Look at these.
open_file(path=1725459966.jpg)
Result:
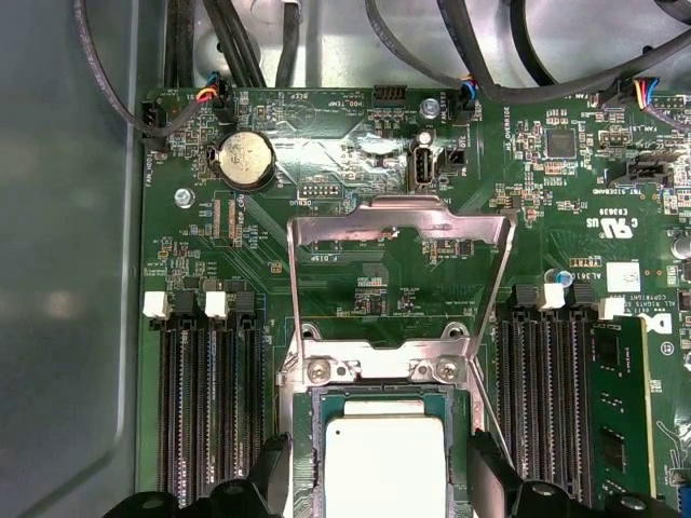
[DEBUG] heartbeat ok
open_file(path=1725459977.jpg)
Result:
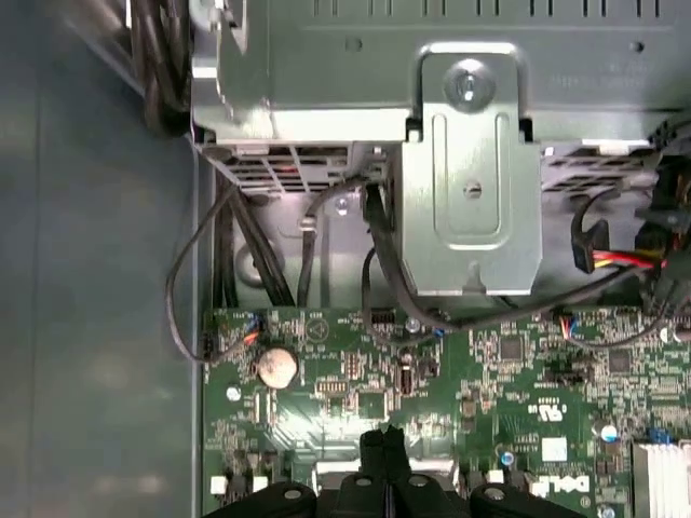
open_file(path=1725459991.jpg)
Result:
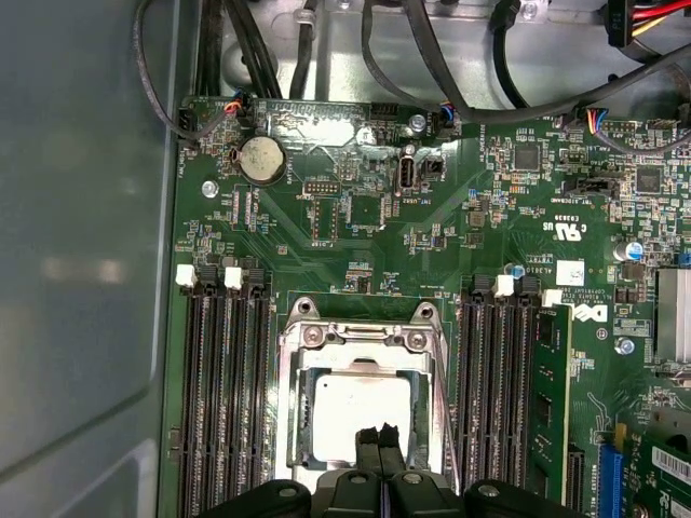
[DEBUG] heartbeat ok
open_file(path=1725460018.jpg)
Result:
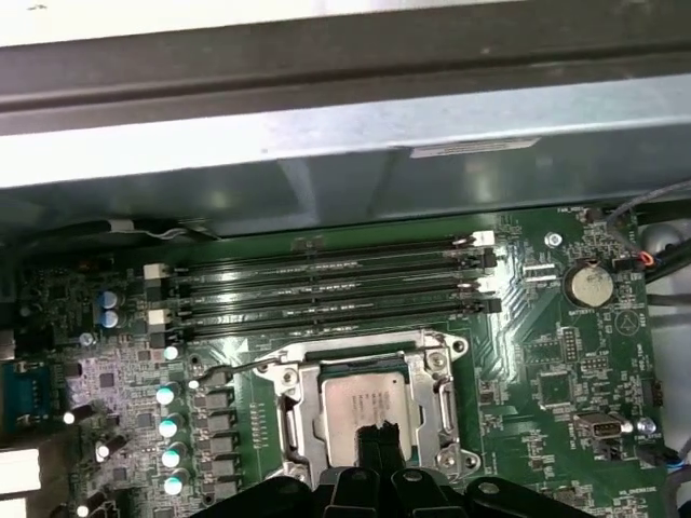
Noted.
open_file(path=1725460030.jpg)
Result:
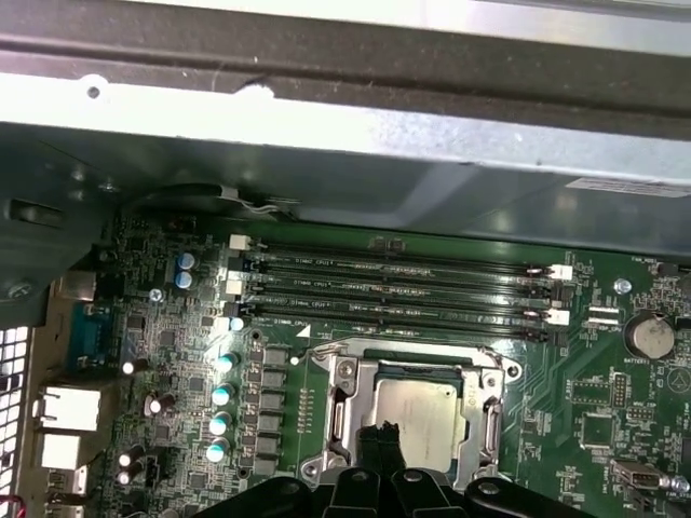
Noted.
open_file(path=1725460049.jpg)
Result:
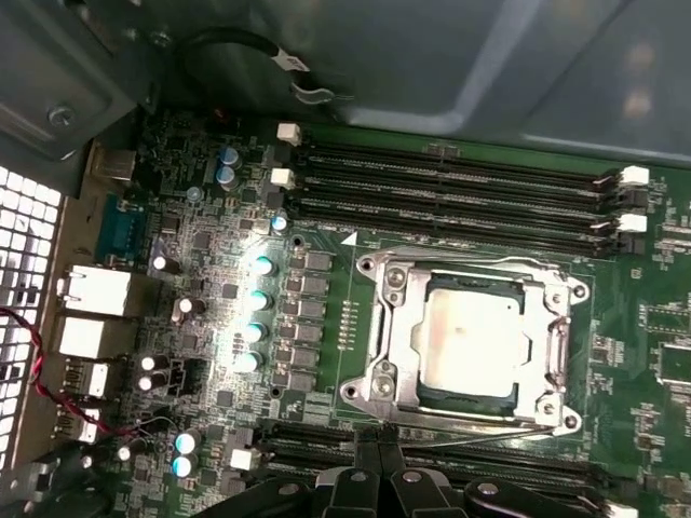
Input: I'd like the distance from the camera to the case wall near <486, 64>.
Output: The camera is 14.6 cm from the case wall near <486, 64>.
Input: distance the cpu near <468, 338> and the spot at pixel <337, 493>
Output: Around 9.5 cm.
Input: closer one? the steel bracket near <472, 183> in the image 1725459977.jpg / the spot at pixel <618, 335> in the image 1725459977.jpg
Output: The steel bracket near <472, 183> in the image 1725459977.jpg is closer.
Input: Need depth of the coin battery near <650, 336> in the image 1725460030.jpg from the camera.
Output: Estimated at 20.5 cm.
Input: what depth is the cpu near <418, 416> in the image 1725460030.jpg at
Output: It's about 19.9 cm away.
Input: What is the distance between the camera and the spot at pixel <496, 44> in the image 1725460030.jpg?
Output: About 6.0 cm from the camera.
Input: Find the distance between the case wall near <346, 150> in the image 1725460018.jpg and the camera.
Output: About 5.8 cm from the camera.
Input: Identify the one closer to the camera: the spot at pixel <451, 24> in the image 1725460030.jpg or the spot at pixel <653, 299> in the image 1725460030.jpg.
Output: The spot at pixel <451, 24> in the image 1725460030.jpg is closer.
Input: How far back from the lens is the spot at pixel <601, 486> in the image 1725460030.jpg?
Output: The camera is 20.8 cm from the spot at pixel <601, 486> in the image 1725460030.jpg.
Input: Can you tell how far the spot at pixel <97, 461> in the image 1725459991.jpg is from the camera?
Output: Maybe 14.8 cm.
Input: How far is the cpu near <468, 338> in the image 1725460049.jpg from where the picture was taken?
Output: I'd say 17.9 cm.
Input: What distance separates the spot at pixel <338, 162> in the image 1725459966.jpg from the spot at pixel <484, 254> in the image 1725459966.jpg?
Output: About 6.6 cm.
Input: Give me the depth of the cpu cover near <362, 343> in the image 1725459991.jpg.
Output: Estimated at 19.0 cm.
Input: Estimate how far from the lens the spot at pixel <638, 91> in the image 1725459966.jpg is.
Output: It's about 15.0 cm away.
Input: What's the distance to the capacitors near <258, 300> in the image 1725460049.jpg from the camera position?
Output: 18.1 cm.
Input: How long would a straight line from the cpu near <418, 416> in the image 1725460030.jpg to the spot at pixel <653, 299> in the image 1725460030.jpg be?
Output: It's about 13.2 cm.
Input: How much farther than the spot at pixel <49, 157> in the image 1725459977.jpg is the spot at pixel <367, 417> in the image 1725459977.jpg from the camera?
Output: 10.8 cm.
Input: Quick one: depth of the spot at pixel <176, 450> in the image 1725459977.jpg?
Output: Looks like 19.8 cm.
